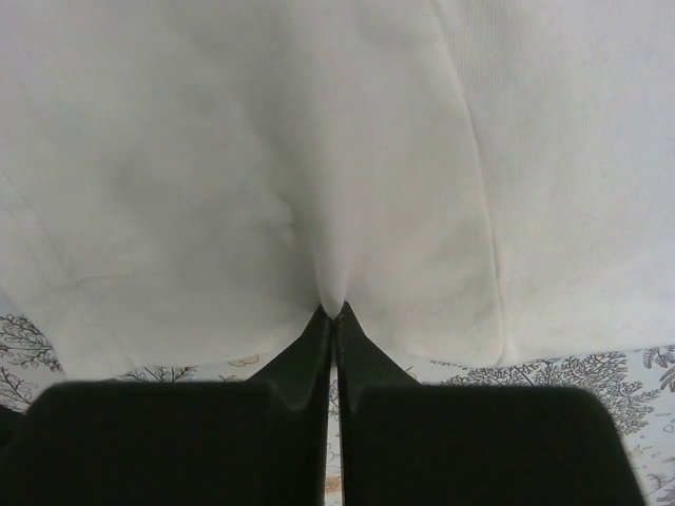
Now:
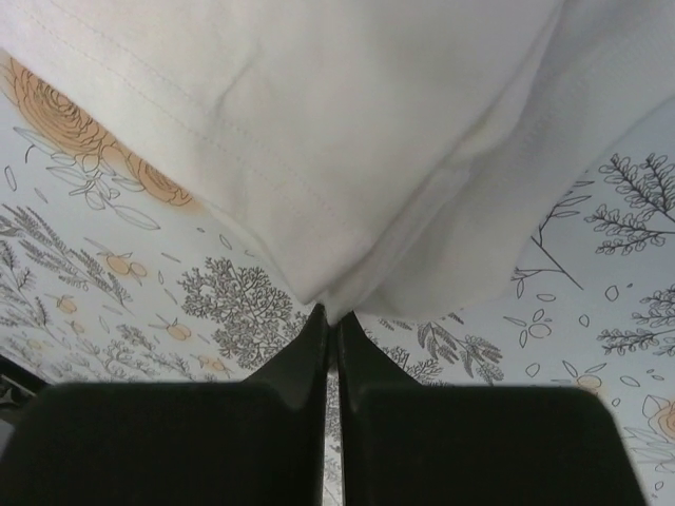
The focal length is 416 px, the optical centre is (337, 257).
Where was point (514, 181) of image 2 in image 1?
out of view
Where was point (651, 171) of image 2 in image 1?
out of view
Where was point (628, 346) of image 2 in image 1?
out of view
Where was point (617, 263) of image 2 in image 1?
out of view
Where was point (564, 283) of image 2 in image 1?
out of view
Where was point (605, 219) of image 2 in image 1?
out of view
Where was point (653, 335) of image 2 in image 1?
out of view
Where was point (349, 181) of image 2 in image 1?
out of view
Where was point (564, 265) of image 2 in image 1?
out of view
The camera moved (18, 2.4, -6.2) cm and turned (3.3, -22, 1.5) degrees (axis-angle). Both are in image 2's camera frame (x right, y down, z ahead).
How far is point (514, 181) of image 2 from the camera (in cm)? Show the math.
Same point in image 1: out of view, so can't triangulate
Depth by eye ≈ 12.6 cm
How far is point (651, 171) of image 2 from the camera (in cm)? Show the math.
Same point in image 1: out of view, so can't triangulate
Depth by eye ≈ 11.4 cm
